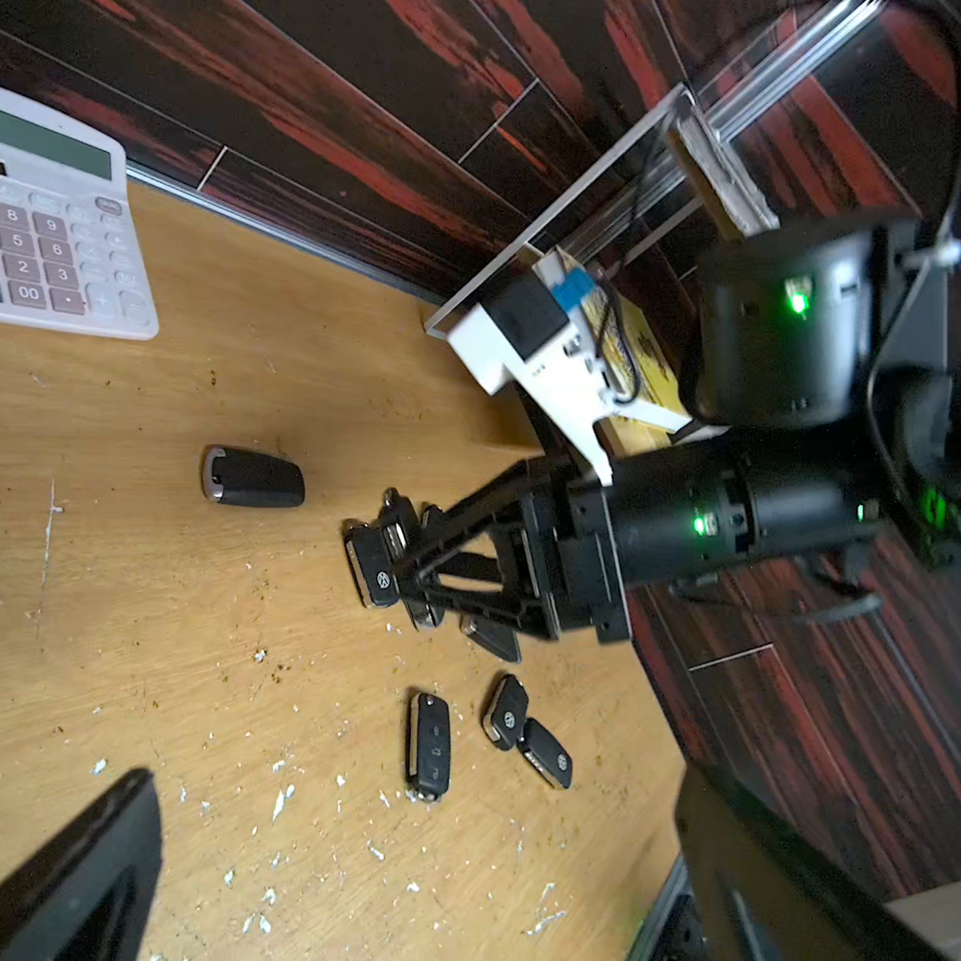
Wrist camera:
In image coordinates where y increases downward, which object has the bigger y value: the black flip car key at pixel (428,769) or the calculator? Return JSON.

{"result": "the black flip car key"}

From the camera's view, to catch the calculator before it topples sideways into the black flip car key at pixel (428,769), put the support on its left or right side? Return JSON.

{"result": "right"}

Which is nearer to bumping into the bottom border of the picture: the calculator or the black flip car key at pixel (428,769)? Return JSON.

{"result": "the black flip car key"}

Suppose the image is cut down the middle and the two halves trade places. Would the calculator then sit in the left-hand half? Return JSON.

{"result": "no"}

